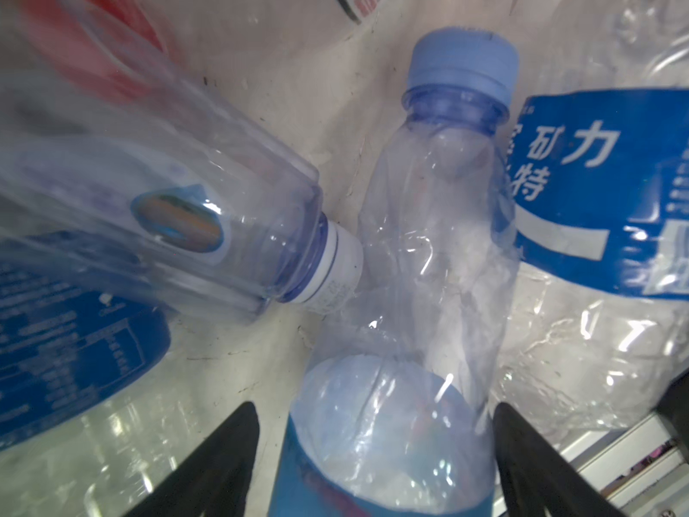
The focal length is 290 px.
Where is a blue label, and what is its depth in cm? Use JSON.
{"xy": [645, 173], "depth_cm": 6.7}
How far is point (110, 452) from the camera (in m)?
0.139
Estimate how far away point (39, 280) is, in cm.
7.4
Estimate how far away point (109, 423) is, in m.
0.136
